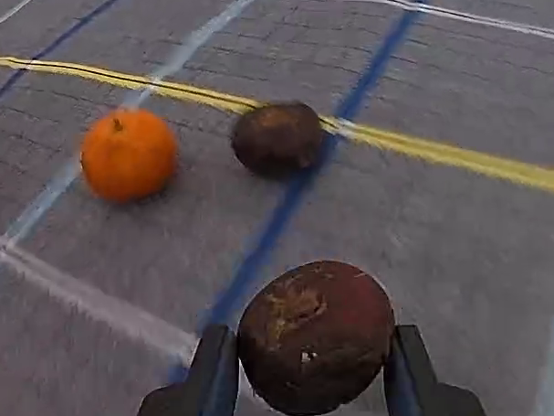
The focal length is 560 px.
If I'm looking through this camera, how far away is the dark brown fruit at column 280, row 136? roughly 197 millimeters
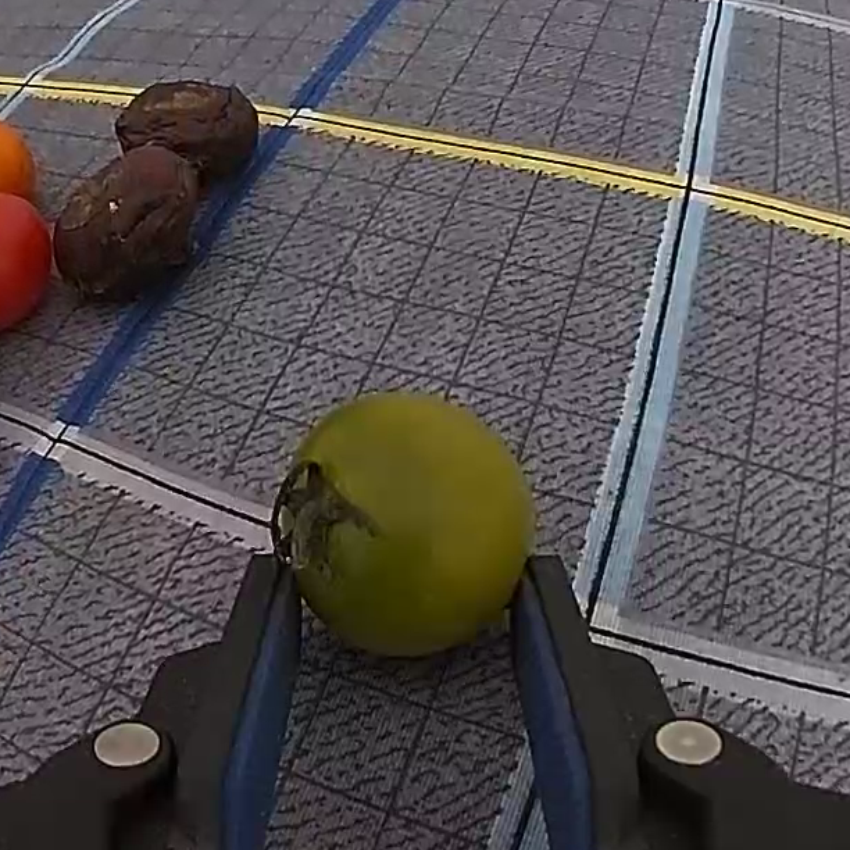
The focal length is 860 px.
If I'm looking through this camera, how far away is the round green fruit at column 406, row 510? roughly 107 millimeters
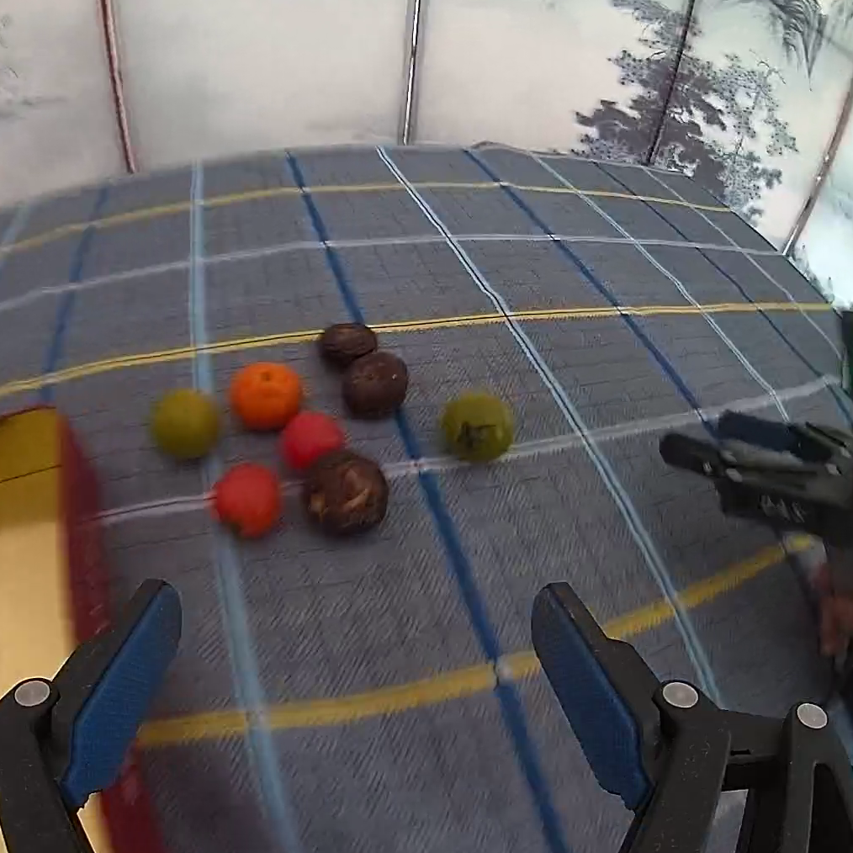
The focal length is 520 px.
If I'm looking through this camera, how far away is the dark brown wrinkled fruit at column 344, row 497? roughly 224 millimeters
